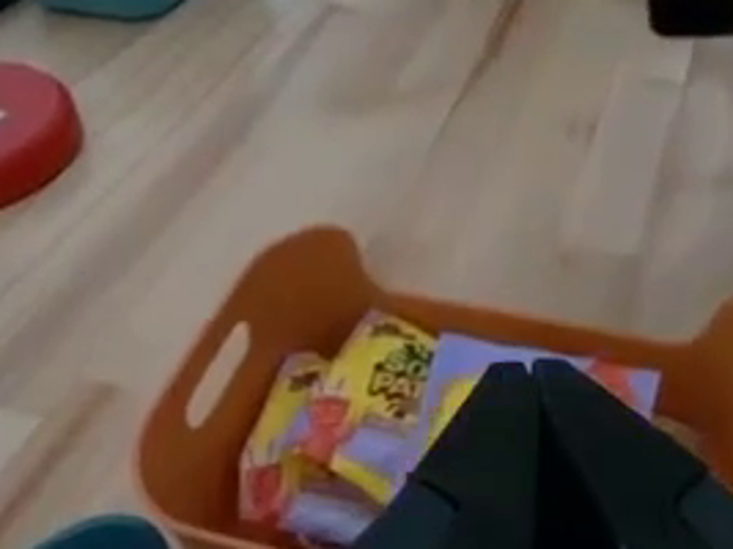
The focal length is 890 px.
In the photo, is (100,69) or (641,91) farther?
(100,69)

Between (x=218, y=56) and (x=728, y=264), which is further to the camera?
(x=218, y=56)

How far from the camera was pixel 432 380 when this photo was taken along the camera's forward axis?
1.063ft

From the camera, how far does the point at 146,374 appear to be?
0.412 m

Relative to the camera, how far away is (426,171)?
0.518 meters

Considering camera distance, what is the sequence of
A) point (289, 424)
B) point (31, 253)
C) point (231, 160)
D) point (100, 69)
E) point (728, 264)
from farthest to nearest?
point (100, 69)
point (231, 160)
point (31, 253)
point (728, 264)
point (289, 424)

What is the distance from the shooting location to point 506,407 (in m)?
0.089

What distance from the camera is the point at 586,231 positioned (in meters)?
0.468

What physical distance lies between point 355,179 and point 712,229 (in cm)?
20.0

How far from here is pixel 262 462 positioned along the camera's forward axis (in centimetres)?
32.6

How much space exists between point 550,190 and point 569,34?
0.643 ft

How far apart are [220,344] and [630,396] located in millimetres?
146

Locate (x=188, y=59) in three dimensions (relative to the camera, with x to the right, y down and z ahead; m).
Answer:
(-0.126, -0.154, 0.639)

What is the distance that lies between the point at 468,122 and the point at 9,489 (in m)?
0.332

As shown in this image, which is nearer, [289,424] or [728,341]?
[728,341]

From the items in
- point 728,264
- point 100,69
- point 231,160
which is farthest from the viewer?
point 100,69

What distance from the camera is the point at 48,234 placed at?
19.49 inches

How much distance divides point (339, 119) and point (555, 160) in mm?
141

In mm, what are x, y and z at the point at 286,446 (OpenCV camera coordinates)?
(-28, 61, 325)

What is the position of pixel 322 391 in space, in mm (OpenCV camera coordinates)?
(-16, 43, 335)

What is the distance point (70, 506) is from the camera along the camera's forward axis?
36.2cm

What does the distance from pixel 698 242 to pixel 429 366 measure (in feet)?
0.648

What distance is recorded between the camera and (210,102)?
59.0cm
